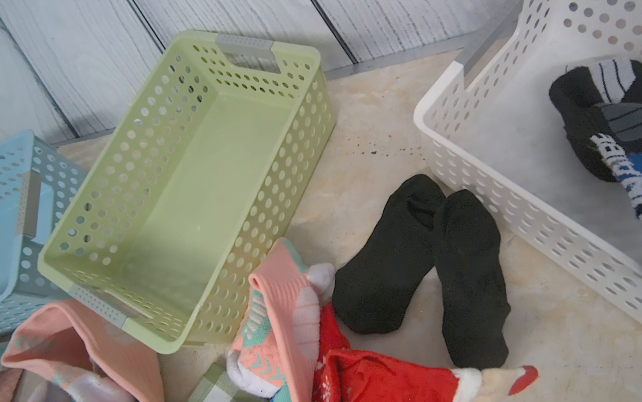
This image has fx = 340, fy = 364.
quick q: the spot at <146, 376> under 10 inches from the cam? no
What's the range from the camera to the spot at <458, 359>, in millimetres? 240 millimetres
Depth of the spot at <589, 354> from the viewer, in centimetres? 23.5 centimetres
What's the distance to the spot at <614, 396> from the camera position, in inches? 8.6 inches
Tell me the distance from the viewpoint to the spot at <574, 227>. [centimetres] 20.4 centimetres
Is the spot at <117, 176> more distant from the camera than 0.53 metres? no
